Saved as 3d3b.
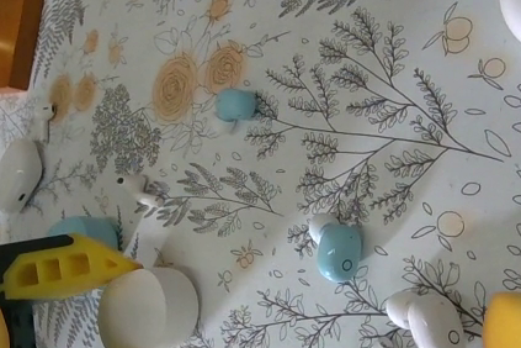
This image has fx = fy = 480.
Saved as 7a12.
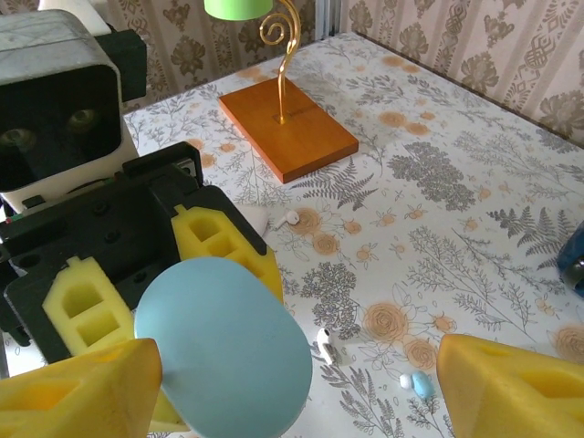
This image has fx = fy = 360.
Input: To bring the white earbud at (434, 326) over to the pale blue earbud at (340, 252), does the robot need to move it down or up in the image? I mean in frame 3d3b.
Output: Up.
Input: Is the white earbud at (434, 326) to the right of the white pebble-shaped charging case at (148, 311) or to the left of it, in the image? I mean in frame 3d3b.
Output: Right.
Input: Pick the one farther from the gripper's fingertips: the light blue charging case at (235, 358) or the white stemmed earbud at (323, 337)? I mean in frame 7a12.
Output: The white stemmed earbud.
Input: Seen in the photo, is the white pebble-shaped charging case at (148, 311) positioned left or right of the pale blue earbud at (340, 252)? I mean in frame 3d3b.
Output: Left.
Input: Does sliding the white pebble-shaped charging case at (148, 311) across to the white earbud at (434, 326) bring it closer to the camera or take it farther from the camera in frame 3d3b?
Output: Closer.
